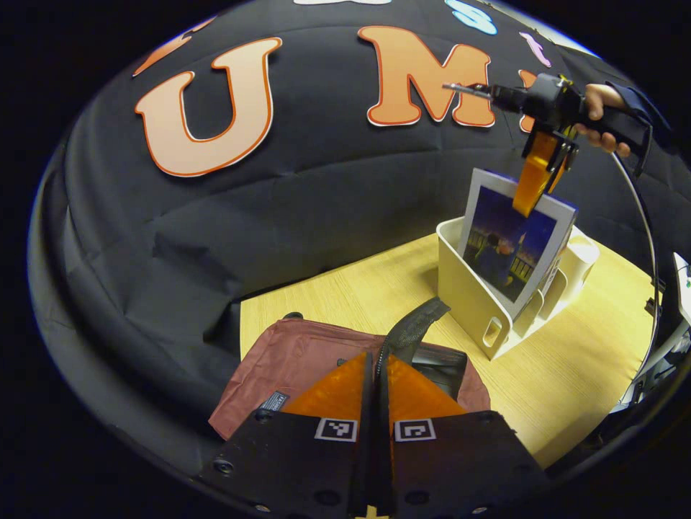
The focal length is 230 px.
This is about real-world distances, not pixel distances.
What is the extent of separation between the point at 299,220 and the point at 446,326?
412 millimetres

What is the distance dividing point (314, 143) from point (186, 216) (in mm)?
312

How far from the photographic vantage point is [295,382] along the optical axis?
0.30 meters

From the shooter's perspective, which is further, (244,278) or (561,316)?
(244,278)

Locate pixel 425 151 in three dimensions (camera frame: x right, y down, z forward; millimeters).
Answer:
(178, -286, 456)

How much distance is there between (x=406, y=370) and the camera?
11.2cm

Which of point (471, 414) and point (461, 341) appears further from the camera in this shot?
point (461, 341)

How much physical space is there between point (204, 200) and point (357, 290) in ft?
1.43

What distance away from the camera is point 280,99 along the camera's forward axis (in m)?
0.29

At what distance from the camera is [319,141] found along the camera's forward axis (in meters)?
0.38

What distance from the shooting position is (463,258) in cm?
38.9

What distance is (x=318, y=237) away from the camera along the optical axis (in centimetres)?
54.8

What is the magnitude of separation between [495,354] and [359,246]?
440 mm

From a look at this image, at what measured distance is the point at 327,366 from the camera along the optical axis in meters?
0.32

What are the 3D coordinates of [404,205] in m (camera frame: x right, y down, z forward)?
(0.147, -0.156, 0.557)

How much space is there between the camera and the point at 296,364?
0.33 metres

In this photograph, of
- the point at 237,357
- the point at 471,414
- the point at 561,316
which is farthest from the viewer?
the point at 237,357

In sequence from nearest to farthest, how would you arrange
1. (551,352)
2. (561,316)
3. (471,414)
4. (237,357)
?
(471,414) → (551,352) → (561,316) → (237,357)

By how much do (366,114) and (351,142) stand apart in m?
0.07

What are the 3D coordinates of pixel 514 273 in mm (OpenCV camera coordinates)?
(251, 23, 277)

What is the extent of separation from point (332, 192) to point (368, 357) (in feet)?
1.35

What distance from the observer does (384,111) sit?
36.0 centimetres

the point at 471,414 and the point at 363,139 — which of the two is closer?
the point at 471,414
